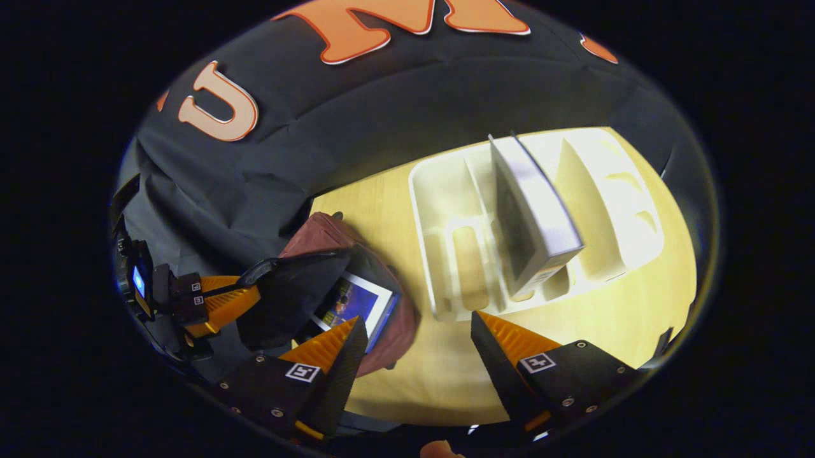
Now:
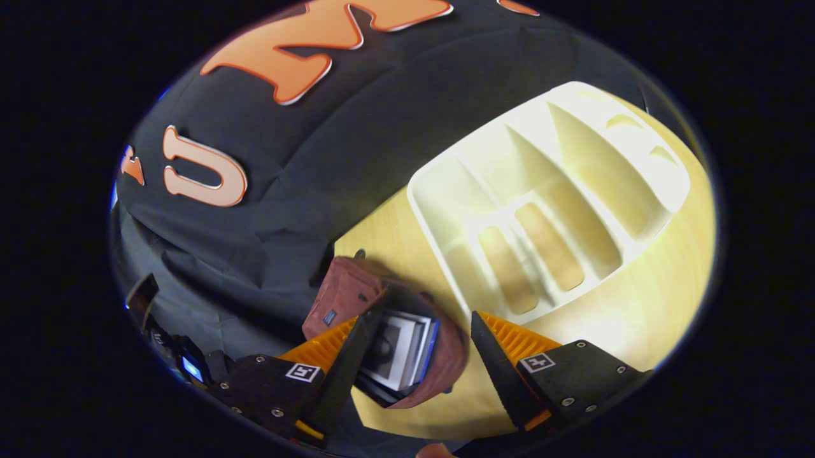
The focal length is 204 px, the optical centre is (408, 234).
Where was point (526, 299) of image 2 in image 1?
[479, 298]
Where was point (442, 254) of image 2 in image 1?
[422, 237]
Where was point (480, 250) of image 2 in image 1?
[451, 244]
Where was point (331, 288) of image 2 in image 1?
[302, 242]
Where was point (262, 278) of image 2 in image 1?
[233, 217]
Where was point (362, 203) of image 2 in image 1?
[355, 169]
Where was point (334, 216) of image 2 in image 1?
[324, 175]
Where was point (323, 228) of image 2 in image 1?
[308, 182]
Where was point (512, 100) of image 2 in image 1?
[534, 122]
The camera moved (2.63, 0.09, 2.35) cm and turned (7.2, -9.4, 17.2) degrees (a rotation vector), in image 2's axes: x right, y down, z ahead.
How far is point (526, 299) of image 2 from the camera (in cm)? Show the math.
In image 1: (479, 298)
Lens distortion: too large to triangulate
Estimated depth ≈ 26.0 cm
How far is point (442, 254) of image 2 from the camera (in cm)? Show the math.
In image 1: (422, 237)
Lens distortion: small
With the camera's turn undone = (422, 237) rotated by (-7.2, 9.4, -17.2) degrees = (460, 253)
Parallax in x = 460 - 442 = 18 px
Pixels from centre = 460 - 408 = 52 px
Depth = (focal length · move right - pixels from centre · move ahead) / parallax = (204 · 2.63 - 52 · 2.35) / 18 = (536.52 - 122.2) / 18 = 414.32 / 18 = 23.0 cm
